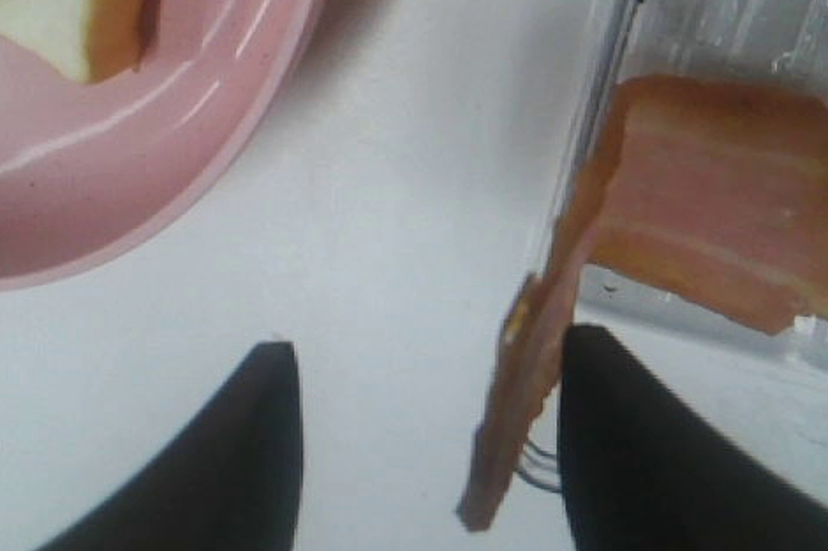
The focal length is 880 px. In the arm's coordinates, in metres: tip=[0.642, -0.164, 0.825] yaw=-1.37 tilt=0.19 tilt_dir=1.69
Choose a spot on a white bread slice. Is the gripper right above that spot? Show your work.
White bread slice: pixel (71, 2)
Going straight down, the gripper lands at: (474, 197)
Offset right in the picture: about -0.076 m
Offset up in the picture: about 0.042 m
Picture right, in the arm's axes = (cos(yaw), sin(yaw)) = (cos(-1.37), sin(-1.37)) = (0.199, -0.980)
Picture up, in the arm's axes = (-sin(yaw), cos(yaw)) = (0.980, 0.199)
Move = offset right * picture right + offset up * picture up = -0.076 * (0.199, -0.980) + 0.042 * (0.980, 0.199) = (0.026, 0.083) m
Target = tip + move = (0.642, -0.164) + (0.026, 0.083) = (0.668, -0.081) m
Distance to move = sqrt(0.026^2 + 0.083^2) = 0.087 m
Lined up (within 0.02 m)? 0.087 >= 0.02, so no
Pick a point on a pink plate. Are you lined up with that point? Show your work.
Pink plate: pixel (0, 173)
Going straight down, the gripper lands at: (474, 197)
Offset right in the picture: about -0.110 m
Offset up in the picture: about -0.002 m
Picture right, in the arm's axes = (cos(yaw), sin(yaw)) = (cos(-1.37), sin(-1.37)) = (0.199, -0.980)
Picture up, in the arm's axes = (-sin(yaw), cos(yaw)) = (0.980, 0.199)
Move = offset right * picture right + offset up * picture up = -0.110 * (0.199, -0.980) + (-0.002) * (0.980, 0.199) = (-0.024, 0.107) m
Target = tip + move = (0.642, -0.164) + (-0.024, 0.107) = (0.618, -0.057) m
Distance to move = sqrt((-0.024)^2 + 0.107^2) = 0.110 m
Lined up (within 0.02 m)? 0.110 >= 0.02, so no
